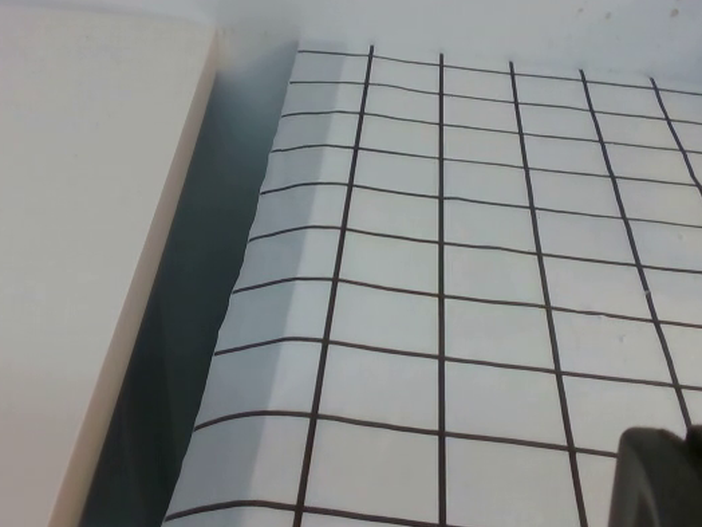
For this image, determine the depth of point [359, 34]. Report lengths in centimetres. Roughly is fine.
Around 60 cm.
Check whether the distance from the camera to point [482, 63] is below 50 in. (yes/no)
Yes.
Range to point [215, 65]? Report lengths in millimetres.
Around 596 mm.
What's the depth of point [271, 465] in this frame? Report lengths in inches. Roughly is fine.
Around 13 in.
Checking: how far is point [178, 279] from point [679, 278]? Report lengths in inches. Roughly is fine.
Around 17 in.
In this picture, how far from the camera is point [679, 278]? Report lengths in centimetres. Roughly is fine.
Around 45 cm.
